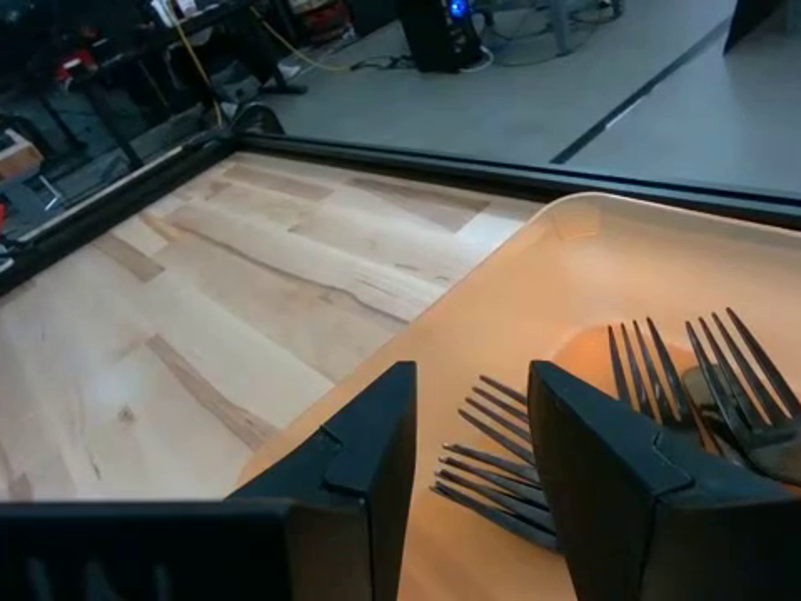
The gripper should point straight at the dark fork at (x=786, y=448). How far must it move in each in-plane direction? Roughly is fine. Move the gripper 11 cm right and 6 cm down.
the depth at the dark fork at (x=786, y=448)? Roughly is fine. 18 cm from the camera.
